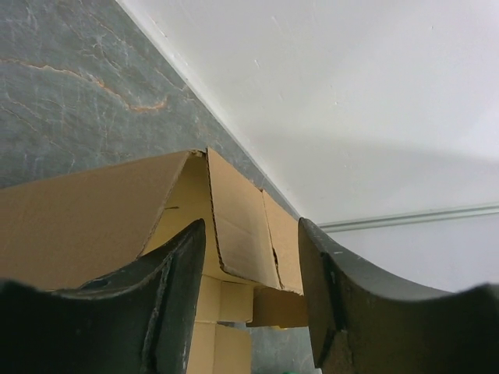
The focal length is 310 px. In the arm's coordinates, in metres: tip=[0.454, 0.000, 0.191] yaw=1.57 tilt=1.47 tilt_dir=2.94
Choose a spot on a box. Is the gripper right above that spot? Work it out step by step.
Box: pixel (110, 214)
Where the gripper would land: (248, 227)
Offset right in the picture ≈ -0.045 m
Offset up in the picture ≈ -0.002 m
Picture right, in the arm's axes = (cos(yaw), sin(yaw)) = (cos(1.57), sin(1.57)) = (0.001, 1.000)
Picture up, in the arm's axes = (-sin(yaw), cos(yaw)) = (-1.000, 0.001)
Move = offset right × picture right + offset up × picture up = -0.045 × (0.001, 1.000) + (-0.002) × (-1.000, 0.001) = (0.002, -0.045) m
Goal = tip + move = (0.454, 0.000) + (0.002, -0.045) = (0.456, -0.045) m
Distance to move = √(0.002² + (-0.045)²) = 0.045 m
Lined up (within 0.02 m)? 0.045 ≥ 0.02, so no
